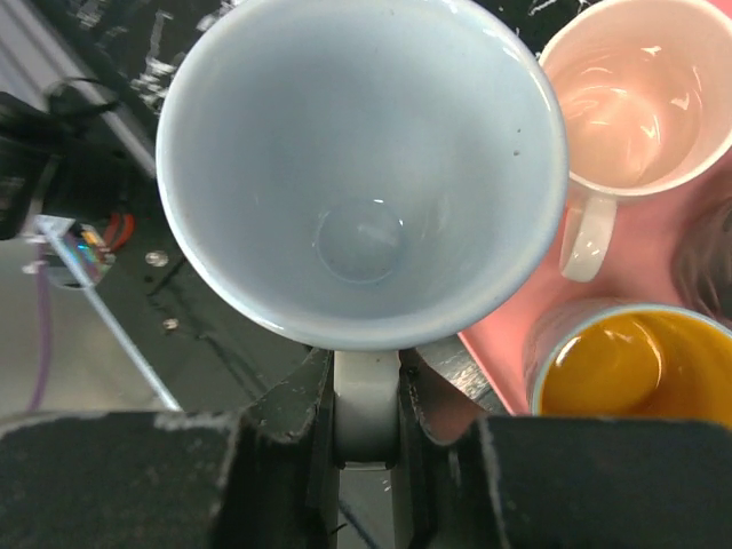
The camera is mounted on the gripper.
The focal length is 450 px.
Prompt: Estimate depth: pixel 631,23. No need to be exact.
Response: 20 centimeters

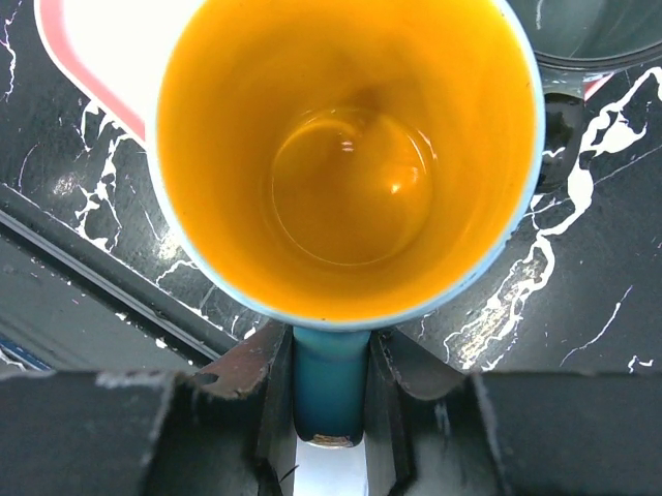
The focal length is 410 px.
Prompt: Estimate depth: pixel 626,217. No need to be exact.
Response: 20 centimeters

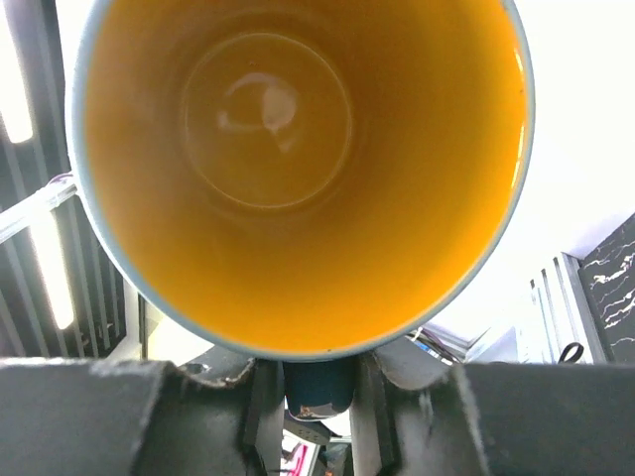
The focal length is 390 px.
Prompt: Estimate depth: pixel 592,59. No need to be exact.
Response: 45 centimeters

